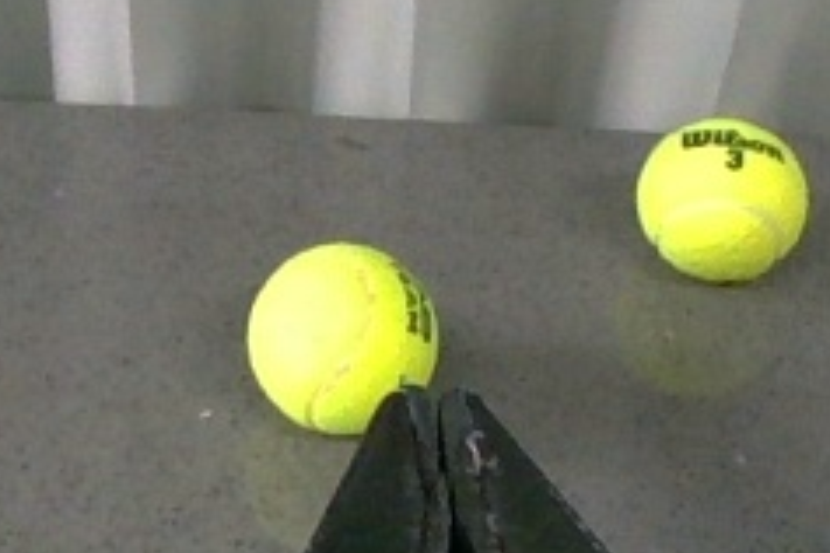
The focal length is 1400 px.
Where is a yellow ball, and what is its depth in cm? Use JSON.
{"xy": [341, 327], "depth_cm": 47.1}
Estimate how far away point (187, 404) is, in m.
0.515
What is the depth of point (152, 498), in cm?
47.1
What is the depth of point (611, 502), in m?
0.482
